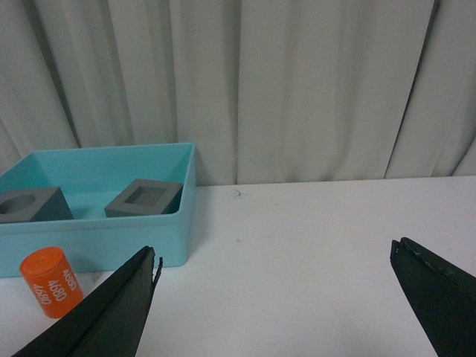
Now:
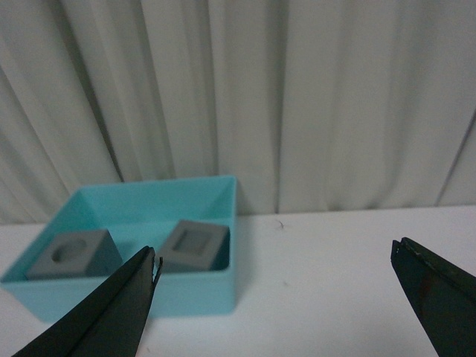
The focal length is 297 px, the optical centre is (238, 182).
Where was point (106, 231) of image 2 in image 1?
[58, 188]
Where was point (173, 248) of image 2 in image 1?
[126, 201]
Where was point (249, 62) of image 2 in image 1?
[206, 24]
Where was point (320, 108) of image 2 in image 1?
[274, 74]
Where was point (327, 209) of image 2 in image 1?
[284, 180]
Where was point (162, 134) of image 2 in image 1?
[121, 97]
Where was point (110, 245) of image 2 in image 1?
[62, 203]
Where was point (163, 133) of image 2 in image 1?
[123, 96]
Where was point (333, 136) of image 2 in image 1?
[287, 104]
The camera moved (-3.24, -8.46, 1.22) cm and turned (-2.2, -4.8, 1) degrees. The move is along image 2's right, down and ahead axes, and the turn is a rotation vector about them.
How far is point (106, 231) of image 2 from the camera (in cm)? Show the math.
In image 1: (58, 188)
Lens distortion: small
Without the rotation = (58, 188) rotated by (2.2, 4.8, -1) degrees = (91, 179)
Shift in y = 179 - 231 = -52 px
Pixels from centre = 179 - 182 = -3 px
Depth = (focal length · move down - pixels from centre · move ahead) / shift = (297 · (-8.46) - (-3) · 1.22) / (-52) = (-2512.62 - (-3.66)) / (-52) = -2508.96 / (-52) = 48.2 cm
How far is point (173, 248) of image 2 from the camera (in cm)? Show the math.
In image 1: (126, 201)
Lens distortion: small
Without the rotation = (126, 201) rotated by (2.2, 4.8, -1) degrees = (154, 191)
Shift in y = 191 - 248 = -57 px
Pixels from centre = 191 - 182 = 9 px
Depth = (focal length · move down - pixels from centre · move ahead) / shift = (297 · (-8.46) - 9 · 1.22) / (-57) = (-2512.62 - 10.98) / (-57) = -2523.6 / (-57) = 44.3 cm
